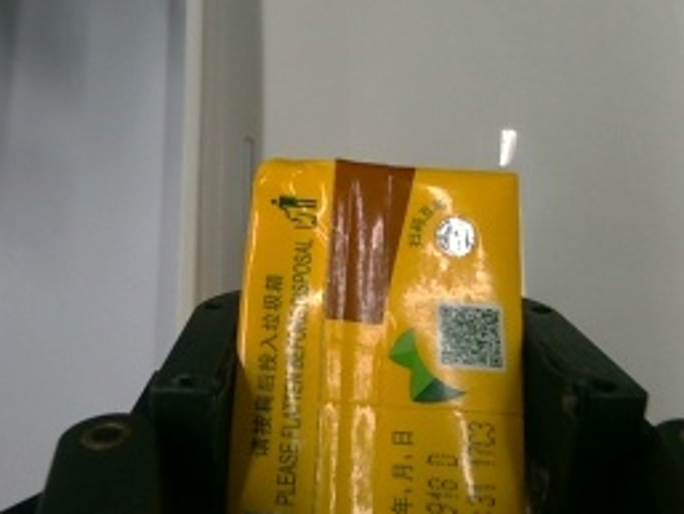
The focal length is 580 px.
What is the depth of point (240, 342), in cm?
8.6
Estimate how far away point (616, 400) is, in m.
0.069
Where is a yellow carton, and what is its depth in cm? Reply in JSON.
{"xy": [379, 504], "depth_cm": 7.9}
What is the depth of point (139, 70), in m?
0.219
